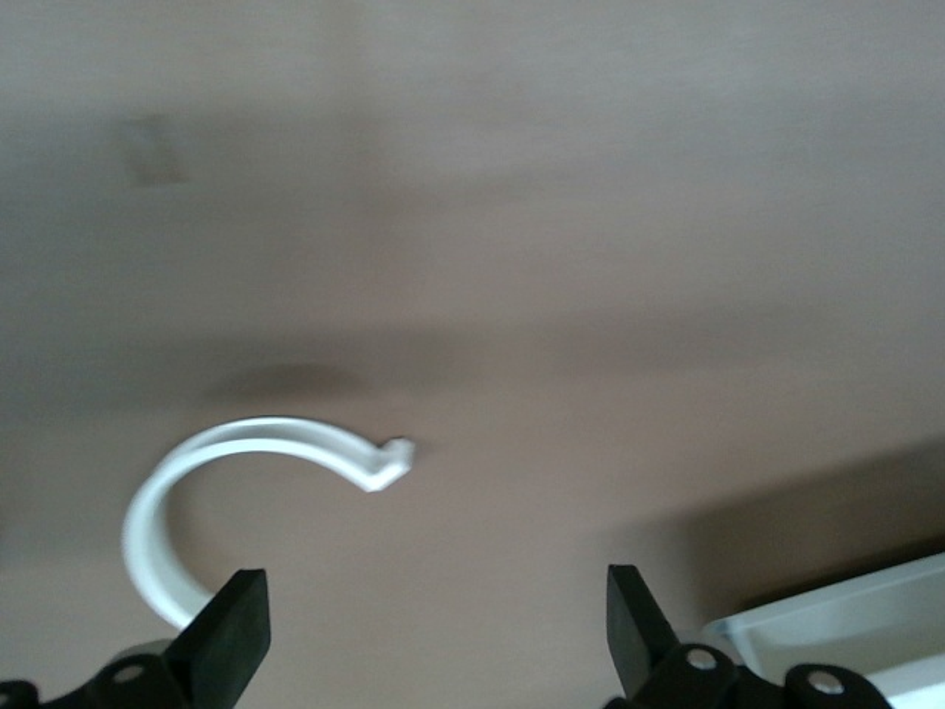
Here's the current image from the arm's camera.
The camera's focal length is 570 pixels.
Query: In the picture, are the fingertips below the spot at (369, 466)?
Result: Yes.
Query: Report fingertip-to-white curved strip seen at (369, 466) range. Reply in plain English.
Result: The gap is 168mm.
